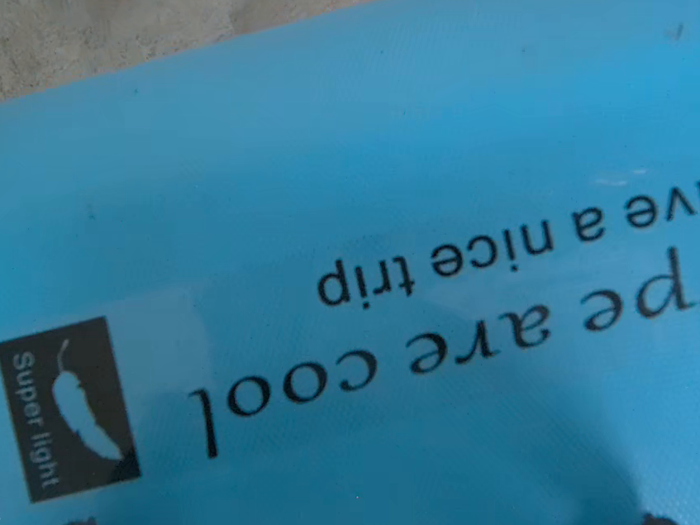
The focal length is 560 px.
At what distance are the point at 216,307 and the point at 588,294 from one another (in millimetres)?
65

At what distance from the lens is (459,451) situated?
0.098 m

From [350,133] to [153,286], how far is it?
0.142ft

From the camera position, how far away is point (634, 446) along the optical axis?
9.6cm

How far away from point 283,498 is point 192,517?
1.6cm

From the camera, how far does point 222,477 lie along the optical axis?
10.1cm

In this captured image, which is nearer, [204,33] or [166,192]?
[166,192]

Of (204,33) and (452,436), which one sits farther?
(204,33)

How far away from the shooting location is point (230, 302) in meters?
0.100

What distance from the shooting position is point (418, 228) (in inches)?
3.81

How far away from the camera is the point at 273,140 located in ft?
0.325

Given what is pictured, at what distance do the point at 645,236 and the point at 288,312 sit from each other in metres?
0.063

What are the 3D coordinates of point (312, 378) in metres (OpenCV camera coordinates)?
(-0.006, 0.019, 0.099)

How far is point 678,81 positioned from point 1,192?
0.124 metres

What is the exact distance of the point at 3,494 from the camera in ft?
0.343

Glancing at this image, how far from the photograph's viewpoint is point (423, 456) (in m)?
0.098

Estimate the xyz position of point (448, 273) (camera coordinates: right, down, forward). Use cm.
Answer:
(1.7, 0.2, 9.7)

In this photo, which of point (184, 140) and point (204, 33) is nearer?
point (184, 140)

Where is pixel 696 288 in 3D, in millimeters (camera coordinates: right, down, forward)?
(59, 4, 94)

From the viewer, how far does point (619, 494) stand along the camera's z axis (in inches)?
3.79
